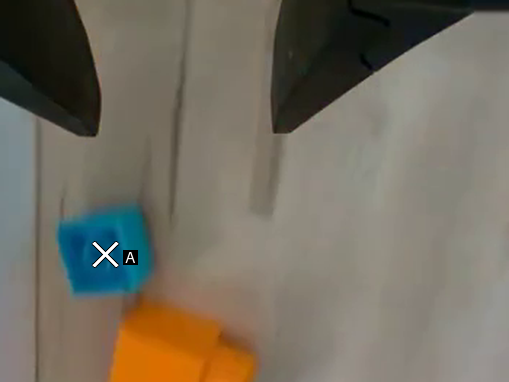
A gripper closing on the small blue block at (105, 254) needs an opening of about 38 mm.
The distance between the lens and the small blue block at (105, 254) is 200 mm.
